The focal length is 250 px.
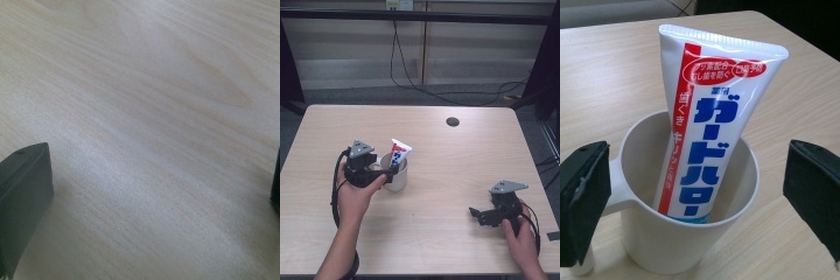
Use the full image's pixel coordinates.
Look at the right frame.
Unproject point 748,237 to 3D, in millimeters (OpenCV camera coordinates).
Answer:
(40, 82, 219)

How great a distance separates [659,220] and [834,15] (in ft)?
3.44

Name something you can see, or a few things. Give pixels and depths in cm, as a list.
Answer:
- white handled cup [683,233]: 11.6 cm

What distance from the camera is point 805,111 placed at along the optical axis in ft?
1.19

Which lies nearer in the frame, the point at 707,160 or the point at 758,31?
the point at 707,160

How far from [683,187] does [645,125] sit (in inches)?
1.65

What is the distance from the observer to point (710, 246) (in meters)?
0.15

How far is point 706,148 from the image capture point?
123 mm

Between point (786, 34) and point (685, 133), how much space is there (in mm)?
499

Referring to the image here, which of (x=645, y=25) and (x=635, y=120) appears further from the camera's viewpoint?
(x=645, y=25)

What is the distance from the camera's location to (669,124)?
6.20 inches

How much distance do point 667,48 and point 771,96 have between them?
284mm

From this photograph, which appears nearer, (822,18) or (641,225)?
(641,225)

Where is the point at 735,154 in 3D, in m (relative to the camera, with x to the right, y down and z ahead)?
(0.021, 0.009, 0.155)

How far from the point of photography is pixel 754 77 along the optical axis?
4.59 inches

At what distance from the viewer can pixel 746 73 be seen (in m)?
0.12

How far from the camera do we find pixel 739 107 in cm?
12.0

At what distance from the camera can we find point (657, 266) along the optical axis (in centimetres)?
16.6
